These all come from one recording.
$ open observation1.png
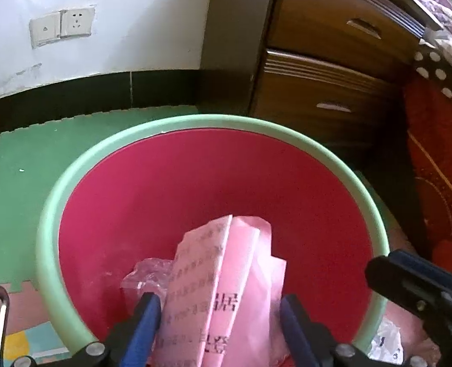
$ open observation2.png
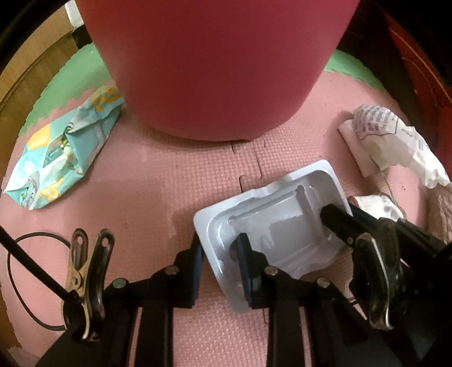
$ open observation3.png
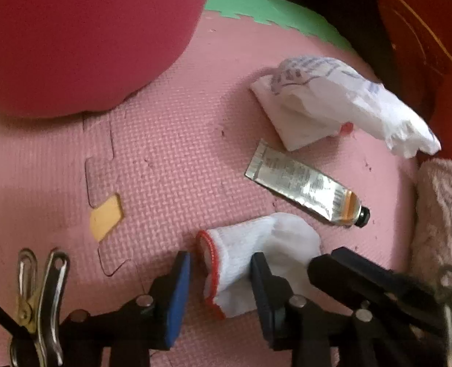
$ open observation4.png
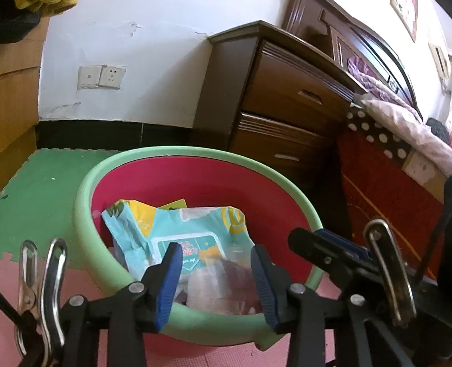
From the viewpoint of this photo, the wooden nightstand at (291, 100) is 50.0 cm away.
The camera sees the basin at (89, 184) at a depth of 14.1 cm.
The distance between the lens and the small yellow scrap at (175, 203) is 30.4 cm.
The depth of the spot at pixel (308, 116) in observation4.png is 54.7 cm.
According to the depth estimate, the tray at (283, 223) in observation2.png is 13.3 cm from the camera.
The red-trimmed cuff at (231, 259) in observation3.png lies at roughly 11.0 cm from the camera.
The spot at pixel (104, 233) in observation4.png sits 17.4 cm from the camera.
